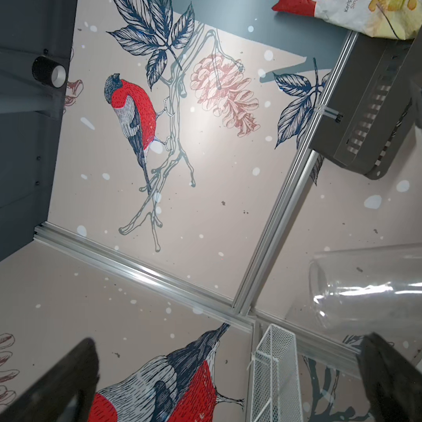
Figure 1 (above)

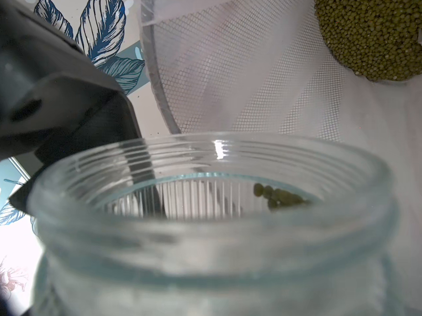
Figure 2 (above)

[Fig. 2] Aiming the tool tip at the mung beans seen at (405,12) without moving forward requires 21.6 cm right and 10.6 cm up.
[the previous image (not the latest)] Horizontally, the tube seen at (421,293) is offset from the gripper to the right.
